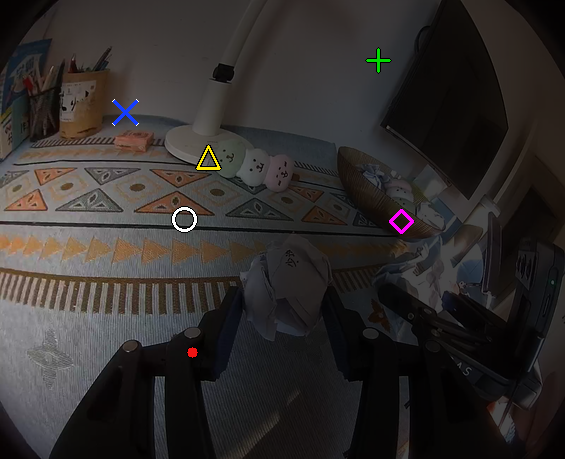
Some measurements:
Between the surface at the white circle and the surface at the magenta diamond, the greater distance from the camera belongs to the surface at the magenta diamond.
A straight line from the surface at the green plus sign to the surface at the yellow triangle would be 19.1 inches long.
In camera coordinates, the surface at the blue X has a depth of 11.7 inches.
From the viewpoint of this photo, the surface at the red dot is 2.6 inches away.
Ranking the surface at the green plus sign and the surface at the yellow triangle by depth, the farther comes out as the surface at the green plus sign.
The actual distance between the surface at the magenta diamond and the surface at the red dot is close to 12.9 inches.
